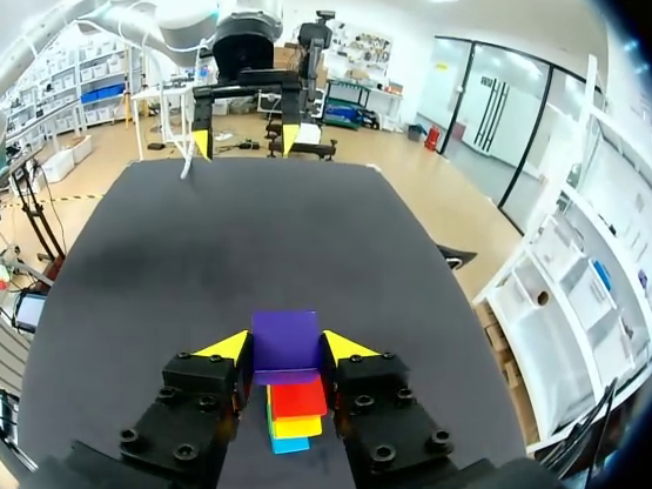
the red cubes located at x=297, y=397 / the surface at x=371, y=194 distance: 0.484 m
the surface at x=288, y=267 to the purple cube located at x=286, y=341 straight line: 0.249 m
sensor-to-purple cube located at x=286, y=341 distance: 0.101 m
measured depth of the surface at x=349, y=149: 2.956 m
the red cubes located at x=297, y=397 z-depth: 0.141 m
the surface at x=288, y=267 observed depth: 0.346 m
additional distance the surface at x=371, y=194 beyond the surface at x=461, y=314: 0.206 m
